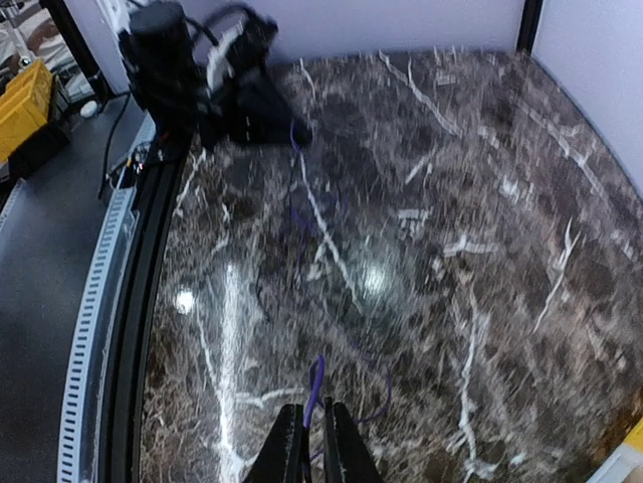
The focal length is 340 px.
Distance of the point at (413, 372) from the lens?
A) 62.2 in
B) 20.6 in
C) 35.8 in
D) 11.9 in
D
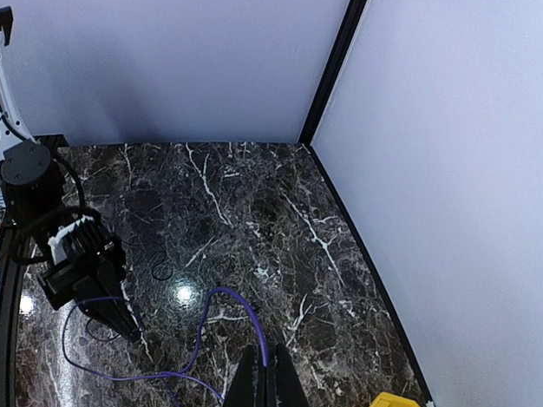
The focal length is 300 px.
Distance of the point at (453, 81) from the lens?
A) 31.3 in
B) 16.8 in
B
